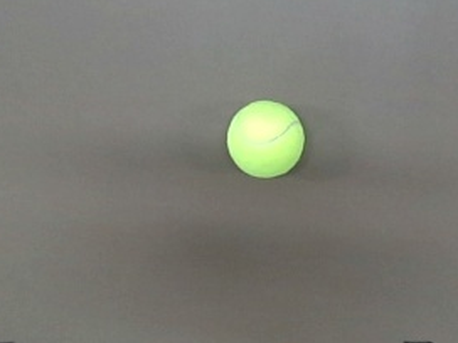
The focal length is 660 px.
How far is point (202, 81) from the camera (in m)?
0.585
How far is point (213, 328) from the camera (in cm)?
62.7
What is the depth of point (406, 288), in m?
0.602
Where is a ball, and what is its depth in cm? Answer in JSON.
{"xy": [265, 137], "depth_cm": 53.2}
